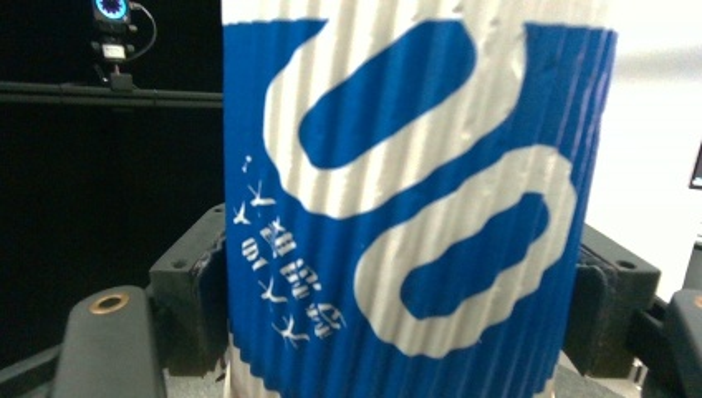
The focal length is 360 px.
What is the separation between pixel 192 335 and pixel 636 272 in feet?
0.275

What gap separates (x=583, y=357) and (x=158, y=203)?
3.557 ft

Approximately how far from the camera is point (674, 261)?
4.866 ft

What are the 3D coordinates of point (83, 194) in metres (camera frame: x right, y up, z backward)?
(-0.660, 0.009, -0.884)

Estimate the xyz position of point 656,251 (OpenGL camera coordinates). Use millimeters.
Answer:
(1158, -200, -1350)

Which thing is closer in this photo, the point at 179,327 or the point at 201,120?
the point at 179,327

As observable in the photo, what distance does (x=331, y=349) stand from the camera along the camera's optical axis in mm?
57

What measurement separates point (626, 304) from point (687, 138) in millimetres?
1650

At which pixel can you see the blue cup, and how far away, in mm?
(414, 206), 51 mm

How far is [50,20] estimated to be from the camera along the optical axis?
0.773 metres

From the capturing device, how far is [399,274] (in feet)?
0.175

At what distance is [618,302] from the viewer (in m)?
0.067

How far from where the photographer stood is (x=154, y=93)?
0.890 meters

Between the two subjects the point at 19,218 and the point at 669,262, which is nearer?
the point at 19,218

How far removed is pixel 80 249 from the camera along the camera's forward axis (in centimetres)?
90.5

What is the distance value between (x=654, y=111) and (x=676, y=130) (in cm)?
9.3

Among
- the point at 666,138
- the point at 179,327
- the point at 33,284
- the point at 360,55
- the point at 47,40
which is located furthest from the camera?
the point at 666,138

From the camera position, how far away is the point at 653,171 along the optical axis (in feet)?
4.339
